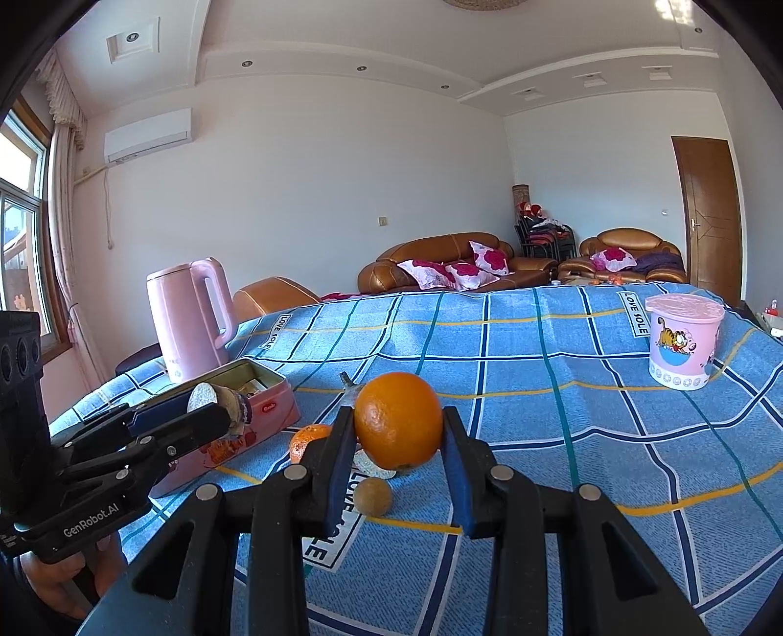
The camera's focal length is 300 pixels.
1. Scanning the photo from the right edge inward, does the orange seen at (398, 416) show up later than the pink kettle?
no
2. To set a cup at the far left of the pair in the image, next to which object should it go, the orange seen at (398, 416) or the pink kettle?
the pink kettle
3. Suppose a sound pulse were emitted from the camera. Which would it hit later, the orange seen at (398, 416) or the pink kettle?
the pink kettle
